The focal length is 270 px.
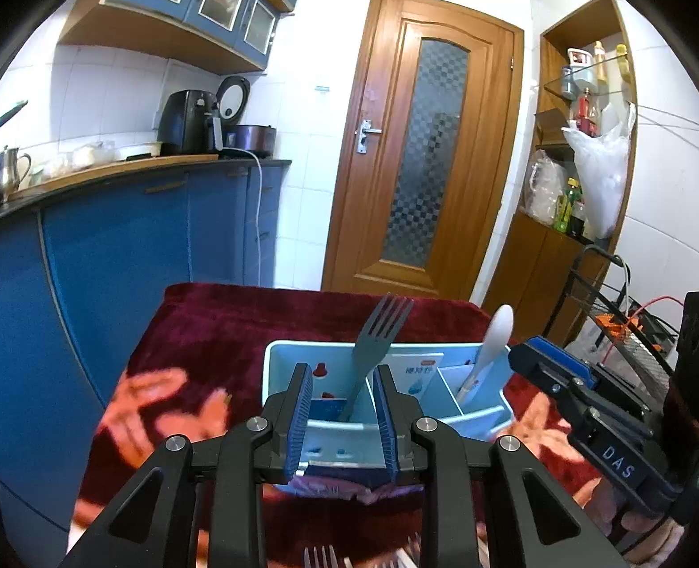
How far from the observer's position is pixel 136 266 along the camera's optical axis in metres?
0.524

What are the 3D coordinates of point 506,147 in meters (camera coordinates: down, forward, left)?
(-0.724, 1.135, -0.813)

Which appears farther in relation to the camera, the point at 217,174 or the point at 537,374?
the point at 217,174

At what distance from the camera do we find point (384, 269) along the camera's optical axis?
1498 millimetres

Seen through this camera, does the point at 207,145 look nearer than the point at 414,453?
No

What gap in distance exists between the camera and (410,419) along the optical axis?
0.079m

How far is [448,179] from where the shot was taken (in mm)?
1265

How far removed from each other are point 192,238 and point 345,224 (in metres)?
0.836

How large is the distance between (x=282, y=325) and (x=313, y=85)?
1.355m

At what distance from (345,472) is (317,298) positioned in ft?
1.114

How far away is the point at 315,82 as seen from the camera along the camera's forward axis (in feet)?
3.755

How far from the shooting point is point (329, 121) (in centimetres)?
123.3

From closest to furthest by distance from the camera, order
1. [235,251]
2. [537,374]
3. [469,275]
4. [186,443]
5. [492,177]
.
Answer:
[186,443], [537,374], [235,251], [492,177], [469,275]

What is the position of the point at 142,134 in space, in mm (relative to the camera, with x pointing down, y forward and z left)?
(-663, 798, 883)

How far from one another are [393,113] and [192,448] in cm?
143.6

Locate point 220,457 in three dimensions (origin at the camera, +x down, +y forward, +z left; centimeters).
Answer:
(4.7, 5.8, 3.5)

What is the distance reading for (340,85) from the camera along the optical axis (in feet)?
3.738

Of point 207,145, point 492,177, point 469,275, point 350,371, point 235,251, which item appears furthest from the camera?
point 469,275

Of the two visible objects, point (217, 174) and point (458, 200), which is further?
point (458, 200)

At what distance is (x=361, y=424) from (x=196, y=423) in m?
0.177

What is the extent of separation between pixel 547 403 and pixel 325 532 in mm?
340

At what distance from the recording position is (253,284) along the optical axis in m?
1.326

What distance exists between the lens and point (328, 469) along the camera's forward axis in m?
0.115
